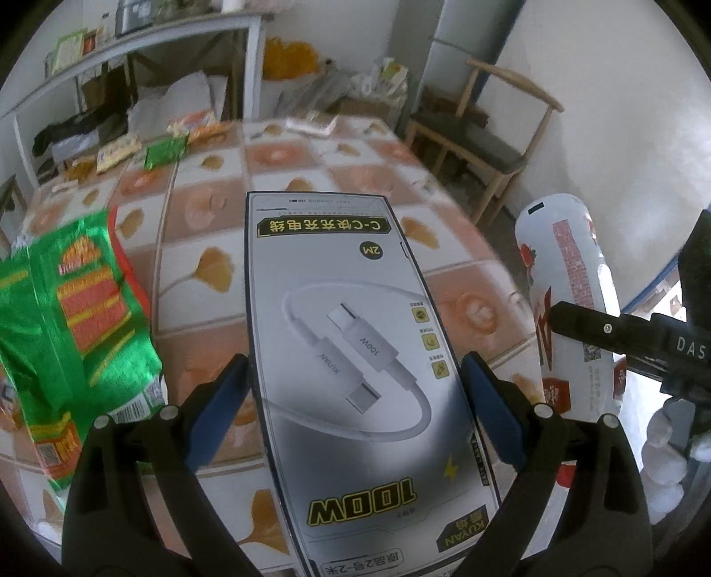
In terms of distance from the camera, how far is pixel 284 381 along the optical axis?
86 millimetres

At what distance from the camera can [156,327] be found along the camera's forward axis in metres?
0.161

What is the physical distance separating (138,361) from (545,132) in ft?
5.195

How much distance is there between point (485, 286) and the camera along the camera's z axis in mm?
248

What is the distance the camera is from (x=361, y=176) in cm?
33.4

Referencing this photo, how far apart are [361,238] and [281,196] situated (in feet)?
0.150

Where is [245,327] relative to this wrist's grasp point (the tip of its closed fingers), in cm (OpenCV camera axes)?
(-7.8, -0.3, 4.8)

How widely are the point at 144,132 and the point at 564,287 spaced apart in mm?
1470

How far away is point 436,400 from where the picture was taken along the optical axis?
93 millimetres

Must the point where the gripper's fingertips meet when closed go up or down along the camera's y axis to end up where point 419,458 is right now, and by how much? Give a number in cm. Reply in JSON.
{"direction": "down", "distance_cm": 2.7}

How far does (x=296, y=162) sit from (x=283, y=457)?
340 mm

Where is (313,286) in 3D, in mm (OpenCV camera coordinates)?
(-17, 2, 108)

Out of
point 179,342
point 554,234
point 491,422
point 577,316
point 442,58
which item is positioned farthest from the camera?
point 442,58

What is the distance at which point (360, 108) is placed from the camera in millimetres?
1247

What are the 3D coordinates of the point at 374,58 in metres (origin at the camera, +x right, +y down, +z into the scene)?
(0.136, -1.738, 1.588)

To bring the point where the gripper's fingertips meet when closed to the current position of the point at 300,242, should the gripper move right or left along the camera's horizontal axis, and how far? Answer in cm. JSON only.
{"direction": "left", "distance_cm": 2.4}

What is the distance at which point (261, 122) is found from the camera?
40.8 centimetres

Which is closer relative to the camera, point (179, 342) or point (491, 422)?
point (491, 422)

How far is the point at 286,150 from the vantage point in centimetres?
35.1

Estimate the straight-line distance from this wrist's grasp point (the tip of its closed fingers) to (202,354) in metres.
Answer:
0.109

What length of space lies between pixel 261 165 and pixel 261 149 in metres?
0.053

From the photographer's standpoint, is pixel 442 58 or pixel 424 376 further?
pixel 442 58

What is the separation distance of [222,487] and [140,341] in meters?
0.103

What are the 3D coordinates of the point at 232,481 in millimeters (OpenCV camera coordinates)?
(-71, 114, 113)

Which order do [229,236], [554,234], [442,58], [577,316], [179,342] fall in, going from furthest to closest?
1. [442,58]
2. [229,236]
3. [179,342]
4. [554,234]
5. [577,316]

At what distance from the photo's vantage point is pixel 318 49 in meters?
1.439

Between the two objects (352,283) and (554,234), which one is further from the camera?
(554,234)
